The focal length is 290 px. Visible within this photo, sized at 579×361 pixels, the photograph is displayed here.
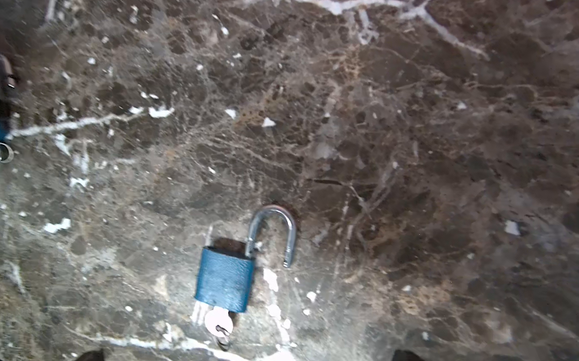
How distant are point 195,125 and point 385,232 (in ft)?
0.48

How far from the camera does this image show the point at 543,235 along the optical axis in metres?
0.17

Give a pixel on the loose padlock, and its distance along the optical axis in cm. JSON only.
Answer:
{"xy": [224, 277], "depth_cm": 18.2}

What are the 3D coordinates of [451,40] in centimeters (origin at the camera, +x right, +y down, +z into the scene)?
(8.9, -7.3, 18.5)

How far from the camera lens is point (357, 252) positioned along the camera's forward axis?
18.5 centimetres

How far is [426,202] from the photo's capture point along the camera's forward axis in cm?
18.1

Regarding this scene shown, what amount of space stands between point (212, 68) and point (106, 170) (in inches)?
4.56

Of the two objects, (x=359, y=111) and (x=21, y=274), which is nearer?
(x=359, y=111)

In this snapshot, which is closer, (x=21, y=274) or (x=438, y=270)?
(x=438, y=270)

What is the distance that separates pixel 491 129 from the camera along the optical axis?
0.18 m

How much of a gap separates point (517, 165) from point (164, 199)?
0.22 meters

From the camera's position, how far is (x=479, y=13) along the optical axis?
184 millimetres

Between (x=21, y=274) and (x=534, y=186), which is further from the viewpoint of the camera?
(x=21, y=274)

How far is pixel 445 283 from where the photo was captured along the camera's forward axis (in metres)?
0.18

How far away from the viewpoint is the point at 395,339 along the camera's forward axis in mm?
179

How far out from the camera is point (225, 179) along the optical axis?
0.658ft

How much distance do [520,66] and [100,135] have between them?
11.05 inches

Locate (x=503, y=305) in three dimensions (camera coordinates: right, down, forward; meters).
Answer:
(0.115, 0.065, 0.173)
